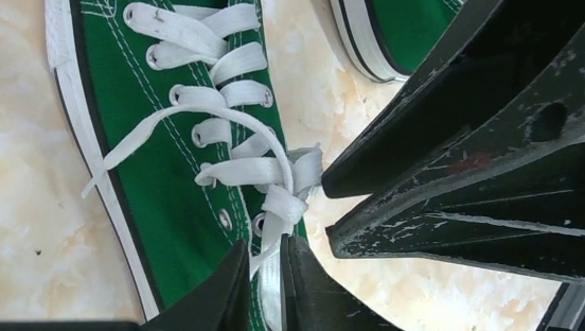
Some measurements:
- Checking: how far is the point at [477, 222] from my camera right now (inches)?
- 5.6 in.
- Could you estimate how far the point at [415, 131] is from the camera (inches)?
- 5.9 in.
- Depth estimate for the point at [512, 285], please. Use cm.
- 38.0 cm.
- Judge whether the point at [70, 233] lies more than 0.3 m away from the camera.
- Nope.
